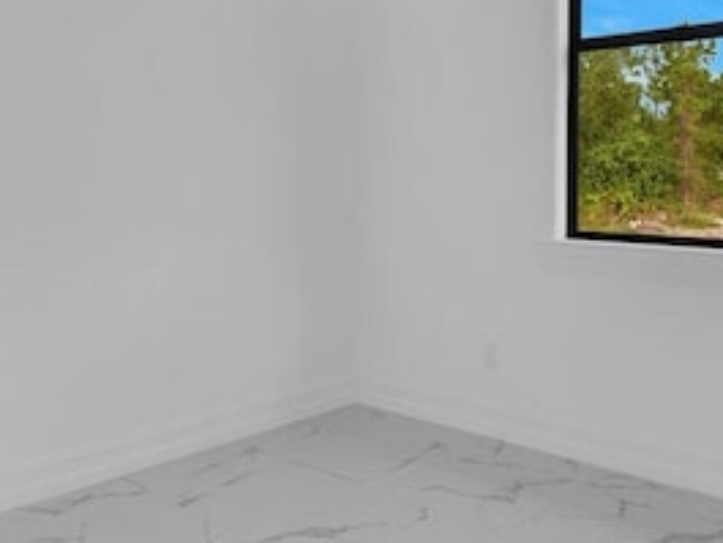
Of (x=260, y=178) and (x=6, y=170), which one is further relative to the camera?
(x=260, y=178)

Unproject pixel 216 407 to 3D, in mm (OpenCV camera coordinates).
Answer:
(-578, 537, 3778)

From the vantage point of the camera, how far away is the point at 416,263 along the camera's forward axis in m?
4.08

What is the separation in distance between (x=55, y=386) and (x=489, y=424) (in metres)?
1.70

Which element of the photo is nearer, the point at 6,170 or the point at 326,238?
the point at 6,170

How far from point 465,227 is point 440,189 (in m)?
0.21

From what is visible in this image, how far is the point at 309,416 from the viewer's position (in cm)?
412

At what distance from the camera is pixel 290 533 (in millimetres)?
2893

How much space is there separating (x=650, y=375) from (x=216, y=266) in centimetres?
173

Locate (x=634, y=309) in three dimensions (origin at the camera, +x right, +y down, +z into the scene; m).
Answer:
(1.01, 0.13, 3.35)

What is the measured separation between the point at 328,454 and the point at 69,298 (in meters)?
1.15

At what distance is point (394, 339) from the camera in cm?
420

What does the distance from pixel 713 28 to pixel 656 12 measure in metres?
0.26

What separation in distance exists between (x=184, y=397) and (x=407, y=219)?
123 centimetres

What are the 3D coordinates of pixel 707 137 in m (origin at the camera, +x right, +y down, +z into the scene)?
(1.28, -0.50, 3.28)

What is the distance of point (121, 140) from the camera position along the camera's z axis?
10.9ft

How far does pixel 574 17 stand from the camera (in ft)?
11.5

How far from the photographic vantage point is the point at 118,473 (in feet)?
11.2

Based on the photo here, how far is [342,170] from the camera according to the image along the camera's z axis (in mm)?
4206

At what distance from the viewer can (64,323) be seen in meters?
3.24

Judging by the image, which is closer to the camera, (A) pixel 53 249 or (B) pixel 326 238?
(A) pixel 53 249
